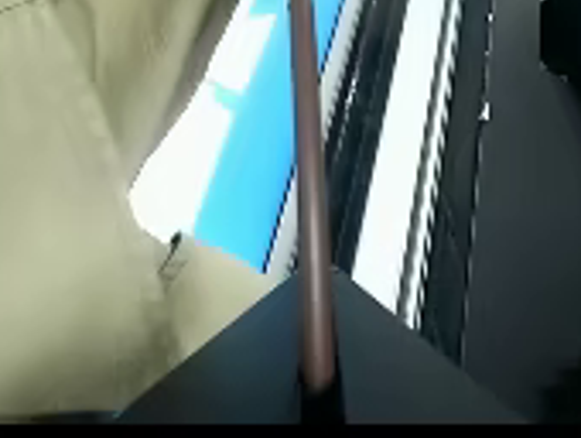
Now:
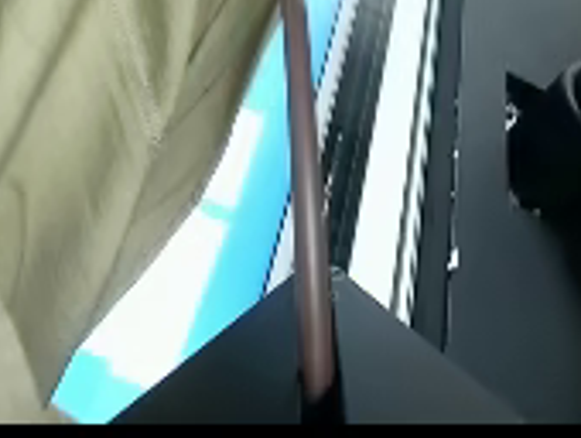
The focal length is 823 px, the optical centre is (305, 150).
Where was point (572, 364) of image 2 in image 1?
out of view
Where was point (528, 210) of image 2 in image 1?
[555, 75]
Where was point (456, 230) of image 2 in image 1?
[489, 86]
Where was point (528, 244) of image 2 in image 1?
[555, 108]
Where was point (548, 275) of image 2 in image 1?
[572, 138]
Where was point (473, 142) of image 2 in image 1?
[508, 9]
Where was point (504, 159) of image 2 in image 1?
[536, 28]
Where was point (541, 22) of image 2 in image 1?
out of view
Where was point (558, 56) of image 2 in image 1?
out of view
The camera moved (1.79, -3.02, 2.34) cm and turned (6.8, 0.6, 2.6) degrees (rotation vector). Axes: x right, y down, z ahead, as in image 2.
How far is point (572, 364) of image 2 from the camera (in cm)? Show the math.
In image 1: out of view, so can't triangulate
Estimated depth ≈ 46.9 cm
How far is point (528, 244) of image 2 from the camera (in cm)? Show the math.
In image 1: (555, 108)
Lens distortion: small
Without the rotation = (555, 108) rotated by (-6.8, -0.6, -2.6) degrees = (546, 195)
Parallax in y = 195 - 244 = -49 px
Pixels from centre = 195 - 150 = 45 px
Depth = (focal length · move down - pixels from centre · move ahead) / parallax = (823 · (-3.02) - 45 · 2.34) / (-49) = (-2485.46 - 105.3) / (-49) = -2590.76 / (-49) = 52.9 cm
